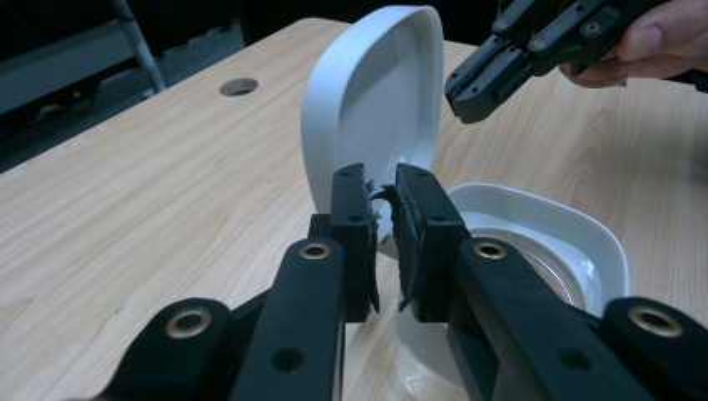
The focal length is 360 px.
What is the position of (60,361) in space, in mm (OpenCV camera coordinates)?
(-177, 98, 218)

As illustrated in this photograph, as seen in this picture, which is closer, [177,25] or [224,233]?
[224,233]

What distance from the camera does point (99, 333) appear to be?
230mm

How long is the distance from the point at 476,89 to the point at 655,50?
85mm

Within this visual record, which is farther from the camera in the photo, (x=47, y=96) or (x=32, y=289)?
(x=47, y=96)

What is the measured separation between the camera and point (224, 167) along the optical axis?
0.34 meters

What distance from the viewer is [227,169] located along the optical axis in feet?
1.12

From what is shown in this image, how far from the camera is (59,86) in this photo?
4.626 feet

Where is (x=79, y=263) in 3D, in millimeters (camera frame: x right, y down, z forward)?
(-206, 48, 271)

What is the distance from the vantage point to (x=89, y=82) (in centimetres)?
159.3

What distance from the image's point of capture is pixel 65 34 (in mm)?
1466

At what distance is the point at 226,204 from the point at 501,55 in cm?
23.6

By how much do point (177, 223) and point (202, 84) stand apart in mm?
246

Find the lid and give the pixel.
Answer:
(376,101)

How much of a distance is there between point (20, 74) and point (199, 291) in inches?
64.42

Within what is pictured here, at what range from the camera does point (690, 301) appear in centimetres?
22.9

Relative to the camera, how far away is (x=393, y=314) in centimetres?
23.2

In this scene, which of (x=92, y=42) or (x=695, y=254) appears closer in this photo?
(x=695, y=254)
